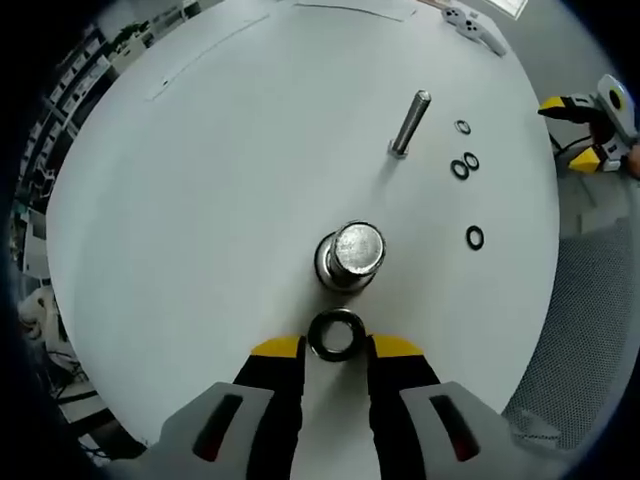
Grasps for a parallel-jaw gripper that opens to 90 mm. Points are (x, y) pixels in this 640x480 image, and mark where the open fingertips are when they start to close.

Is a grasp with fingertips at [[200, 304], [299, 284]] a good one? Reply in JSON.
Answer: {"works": false, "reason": "misses"}

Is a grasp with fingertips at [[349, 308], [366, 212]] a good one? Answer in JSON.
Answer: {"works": true}

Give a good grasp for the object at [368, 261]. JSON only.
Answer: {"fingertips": [[318, 228], [382, 286]]}

